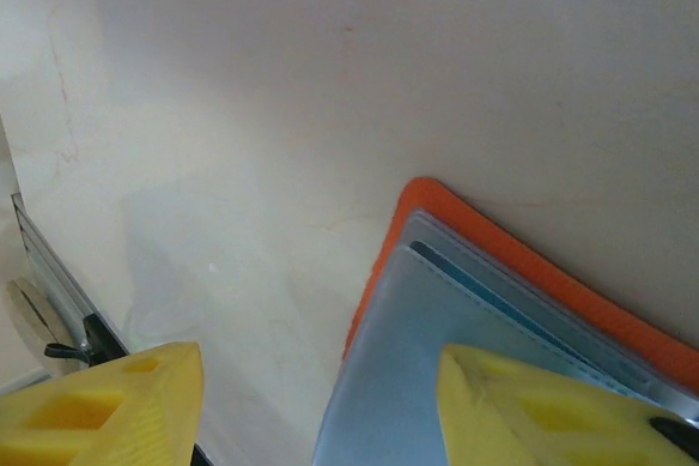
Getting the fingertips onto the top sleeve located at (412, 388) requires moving 2 cm to the right, 2 cm down and 1 cm forward.
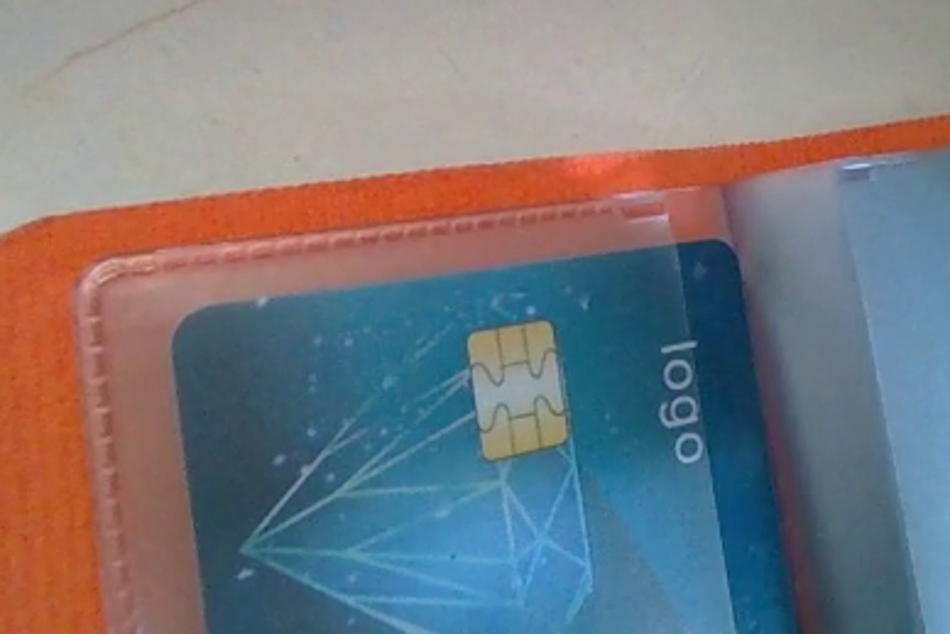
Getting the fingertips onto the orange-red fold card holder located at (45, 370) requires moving 4 cm to the left, 3 cm up and 1 cm back.
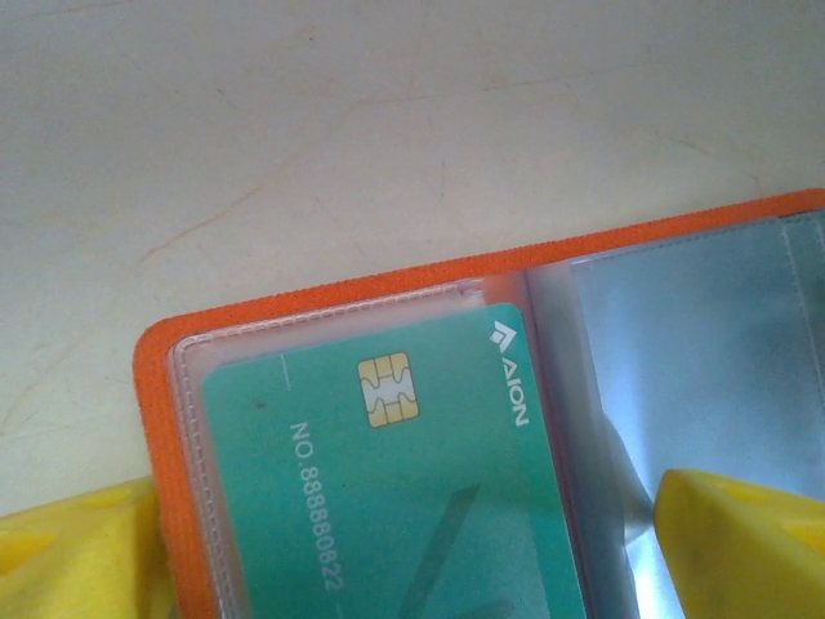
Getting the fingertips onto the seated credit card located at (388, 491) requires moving 1 cm to the left, 1 cm up and 1 cm back.
